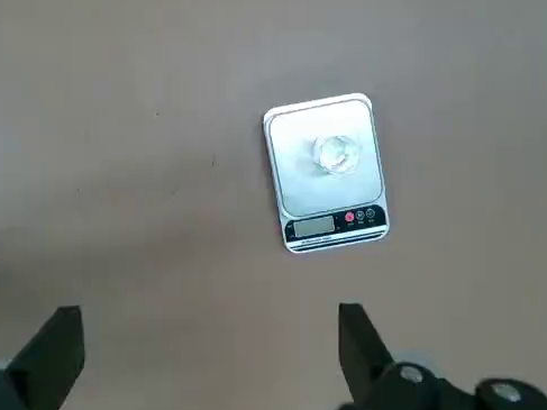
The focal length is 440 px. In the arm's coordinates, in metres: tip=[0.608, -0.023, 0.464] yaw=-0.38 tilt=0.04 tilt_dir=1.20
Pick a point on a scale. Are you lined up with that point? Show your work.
Scale: pixel (322, 147)
Spot straight below the gripper: (233, 170)
Error right in the picture ≈ 0.117 m
Error up in the picture ≈ 0.033 m
Picture right, in the arm's axes = (cos(yaw), sin(yaw)) = (cos(-0.38), sin(-0.38)) = (0.929, -0.371)
Picture up, in the arm's axes = (-sin(yaw), cos(yaw)) = (0.371, 0.929)
Move = error right × picture right + error up × picture up = 0.117 × (0.929, -0.371) + 0.033 × (0.371, 0.929) = (0.121, -0.013) m
Target = tip + move = (0.608, -0.023) + (0.121, -0.013) = (0.729, -0.036) m
Length of the move = √(0.121² + (-0.013)²) = 0.122 m
Lined up (within 0.02 m)? 0.122 ≥ 0.02, so no
